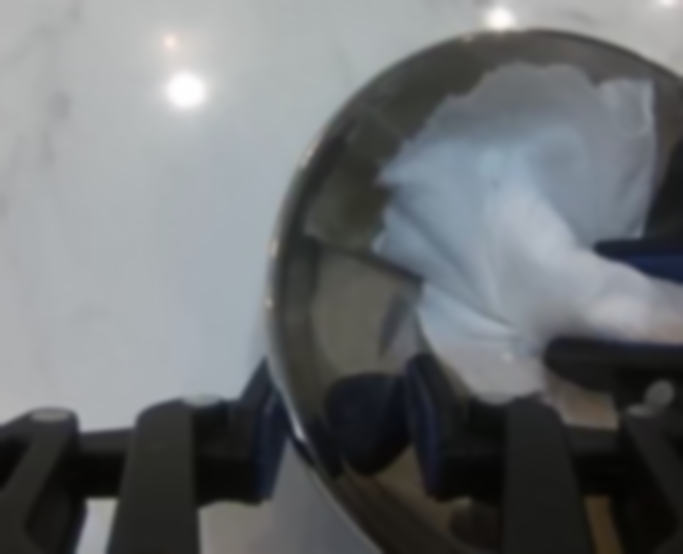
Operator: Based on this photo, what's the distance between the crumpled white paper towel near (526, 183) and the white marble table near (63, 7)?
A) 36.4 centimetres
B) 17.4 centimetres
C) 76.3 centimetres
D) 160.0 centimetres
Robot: B) 17.4 centimetres
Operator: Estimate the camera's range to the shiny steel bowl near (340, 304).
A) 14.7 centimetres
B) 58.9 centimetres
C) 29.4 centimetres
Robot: A) 14.7 centimetres
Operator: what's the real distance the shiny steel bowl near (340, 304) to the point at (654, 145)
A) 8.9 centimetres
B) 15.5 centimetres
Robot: A) 8.9 centimetres
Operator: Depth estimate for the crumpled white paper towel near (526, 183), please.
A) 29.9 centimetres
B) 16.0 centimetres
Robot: B) 16.0 centimetres
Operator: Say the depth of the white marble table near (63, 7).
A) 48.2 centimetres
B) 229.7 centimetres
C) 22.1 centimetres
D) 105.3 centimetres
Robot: C) 22.1 centimetres
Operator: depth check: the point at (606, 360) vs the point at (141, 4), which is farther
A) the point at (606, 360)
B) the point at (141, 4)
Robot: B) the point at (141, 4)
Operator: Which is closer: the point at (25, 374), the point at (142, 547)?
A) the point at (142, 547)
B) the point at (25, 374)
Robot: A) the point at (142, 547)
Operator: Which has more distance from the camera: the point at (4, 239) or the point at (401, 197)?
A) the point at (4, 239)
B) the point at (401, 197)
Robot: A) the point at (4, 239)
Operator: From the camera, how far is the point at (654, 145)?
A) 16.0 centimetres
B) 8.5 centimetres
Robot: A) 16.0 centimetres
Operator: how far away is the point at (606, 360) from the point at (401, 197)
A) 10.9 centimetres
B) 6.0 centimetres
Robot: B) 6.0 centimetres
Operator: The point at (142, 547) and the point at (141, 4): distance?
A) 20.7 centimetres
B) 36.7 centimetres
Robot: A) 20.7 centimetres
